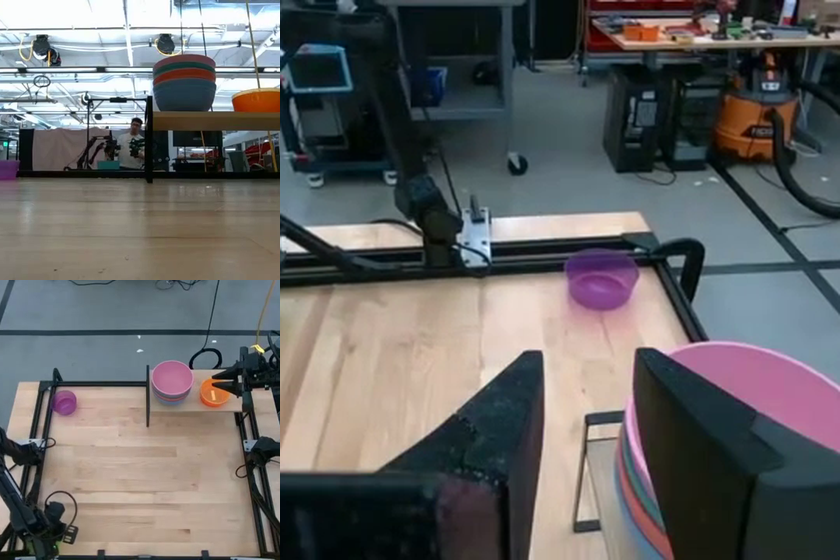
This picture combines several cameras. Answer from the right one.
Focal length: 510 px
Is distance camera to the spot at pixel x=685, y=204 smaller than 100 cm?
no

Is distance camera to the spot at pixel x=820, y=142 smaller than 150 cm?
no

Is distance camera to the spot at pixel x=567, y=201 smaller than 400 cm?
yes

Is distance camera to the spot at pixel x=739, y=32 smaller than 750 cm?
yes

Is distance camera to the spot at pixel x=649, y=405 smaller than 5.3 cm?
no

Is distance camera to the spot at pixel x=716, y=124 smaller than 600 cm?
yes

